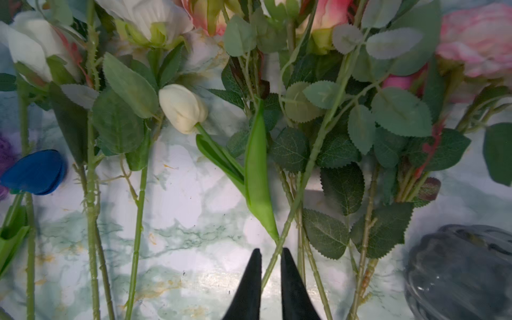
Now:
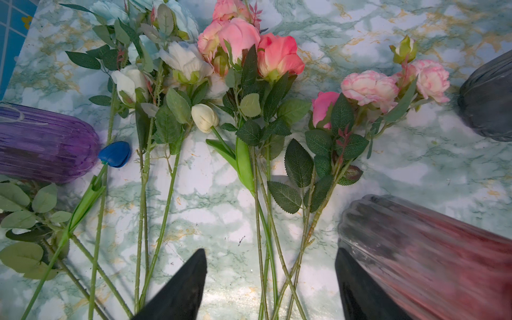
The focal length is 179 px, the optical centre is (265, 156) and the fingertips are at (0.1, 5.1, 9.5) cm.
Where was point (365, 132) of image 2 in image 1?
[456, 120]
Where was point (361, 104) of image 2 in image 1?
[472, 73]
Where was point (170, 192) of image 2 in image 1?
[138, 228]
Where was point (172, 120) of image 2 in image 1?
[127, 113]
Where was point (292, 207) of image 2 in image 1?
[336, 248]
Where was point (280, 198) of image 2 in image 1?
[316, 237]
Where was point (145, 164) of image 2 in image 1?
[90, 190]
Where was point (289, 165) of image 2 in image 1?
[329, 181]
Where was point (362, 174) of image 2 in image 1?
[439, 188]
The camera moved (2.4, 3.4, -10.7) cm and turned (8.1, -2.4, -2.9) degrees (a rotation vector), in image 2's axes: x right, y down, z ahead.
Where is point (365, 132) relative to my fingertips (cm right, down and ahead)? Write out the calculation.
In image 1: (456, 120)
Lens distortion: small
Corrected for the turn = (456, 120) rotated by (-8.1, 2.4, 2.9) degrees = (471, 155)
Parallax in x = 471 − 365 = 106 px
Pixels from centre = 471 − 265 = 206 px
Depth = (focal length × move right − pixels from centre × move ahead) ÷ parallax = (179 × 2.4 − 206 × (-10.7)) ÷ 106 = (429.6 − (-2204.2)) ÷ 106 = 2633.8 ÷ 106 = 24.8 cm
Right of the camera ≈ 13.7 cm
Down from the camera ≈ -3.2 cm
From the fingertips = (right, down, depth) − fingertips = (13.7, -3.2, 24.8) − (0.1, 5.1, 9.5) = (13.6, -8.3, 15.3) cm
Between the fingers? no
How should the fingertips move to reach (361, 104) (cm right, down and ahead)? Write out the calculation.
In image 1: (472, 73)
Lens distortion: small
Corrected for the turn = (472, 73) rotated by (-8.1, 2.4, 2.9) degrees = (482, 109)
Parallax in x = 482 − 361 = 121 px
Pixels from centre = 482 − 265 = 217 px
Depth = (focal length × move right − pixels from centre × move ahead) ÷ parallax = (179 × 2.4 − 217 × (-10.7)) ÷ 121 = (429.6 − (-2321.9)) ÷ 121 = 2751.5 ÷ 121 = 22.7 cm
Right of the camera ≈ 12.0 cm
Down from the camera ≈ -6.1 cm
From the fingertips = (right, down, depth) − fingertips = (12.0, -6.1, 22.7) − (0.1, 5.1, 9.5) = (11.9, -11.2, 13.2) cm
Between the fingers? no
